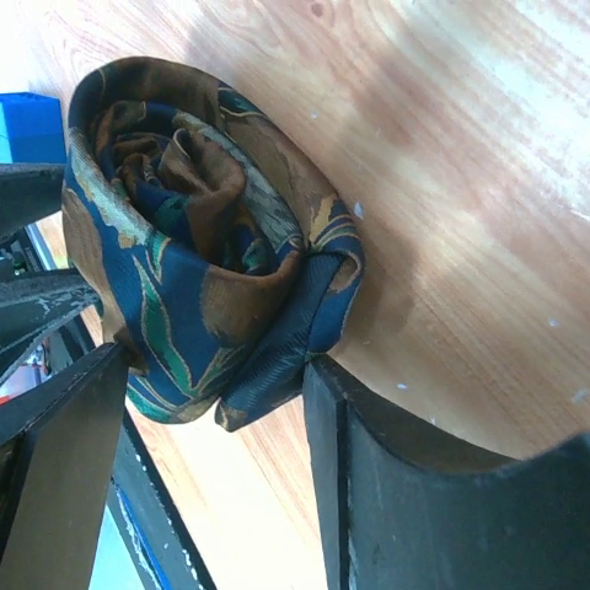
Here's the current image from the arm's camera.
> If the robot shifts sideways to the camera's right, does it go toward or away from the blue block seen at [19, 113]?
away from
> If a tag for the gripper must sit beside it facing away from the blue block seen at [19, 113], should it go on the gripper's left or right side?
right
